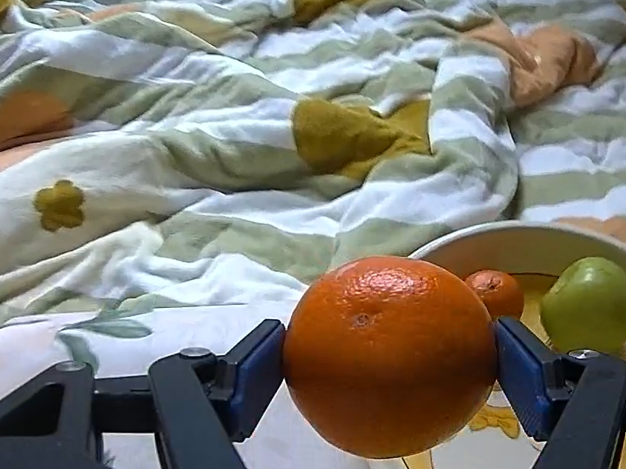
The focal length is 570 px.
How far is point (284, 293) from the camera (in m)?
0.510
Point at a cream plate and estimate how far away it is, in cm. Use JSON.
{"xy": [493, 451], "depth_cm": 24.3}
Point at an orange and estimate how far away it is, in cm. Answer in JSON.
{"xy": [391, 341], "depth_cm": 11.7}
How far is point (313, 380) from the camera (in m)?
0.120
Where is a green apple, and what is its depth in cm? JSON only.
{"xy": [589, 310], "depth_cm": 25.7}
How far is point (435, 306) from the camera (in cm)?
12.2
